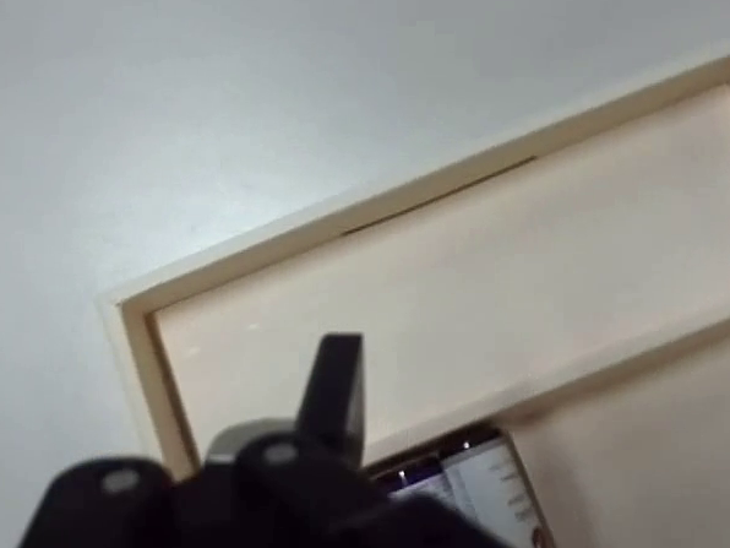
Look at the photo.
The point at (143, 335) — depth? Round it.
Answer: 13 in
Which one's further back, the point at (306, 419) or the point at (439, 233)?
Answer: the point at (439, 233)
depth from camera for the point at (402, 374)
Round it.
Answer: 13 in
